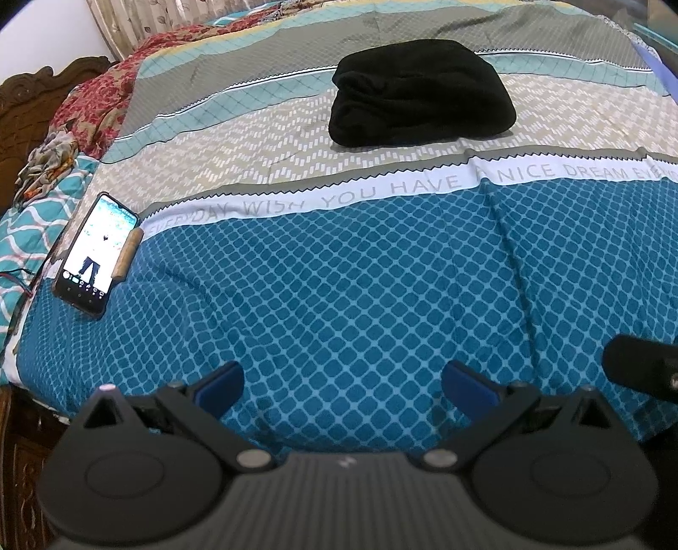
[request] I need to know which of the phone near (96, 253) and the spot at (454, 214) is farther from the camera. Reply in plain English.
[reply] I think the phone near (96, 253).
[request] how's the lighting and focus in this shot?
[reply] bright and mostly sharp
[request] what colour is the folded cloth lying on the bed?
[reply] the folded cloth is black.
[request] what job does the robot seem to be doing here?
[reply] it looks like it's folding or handling clothing on a bed.
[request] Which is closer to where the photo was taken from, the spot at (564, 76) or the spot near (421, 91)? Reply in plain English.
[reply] the spot near (421, 91)
